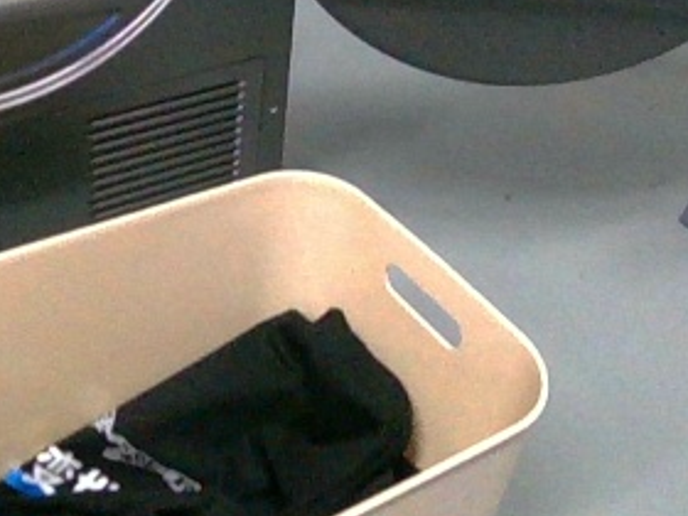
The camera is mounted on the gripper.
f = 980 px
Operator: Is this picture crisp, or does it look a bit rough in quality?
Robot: It looks rather soft and grainy, with little fine detail.
Operator: Tell me the distance between the camera and the point at 23,219. Measure in cm.
Robot: About 81.2 centimeters
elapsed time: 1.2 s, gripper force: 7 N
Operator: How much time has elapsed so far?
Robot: 1.2 s
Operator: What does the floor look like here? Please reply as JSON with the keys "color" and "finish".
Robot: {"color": "grey", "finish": "plain and mostly smooth"}
Operator: Please tell me the depth of the crumpled black garment seen at 178,463 as seen from the camera. Measure in cm.
Robot: About 64.2 centimeters
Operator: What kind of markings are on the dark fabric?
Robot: White and blue printed graphics
Operator: From where this photo was taken, how far away is the point at 40,38 in cm?
Robot: About 74.0 centimeters
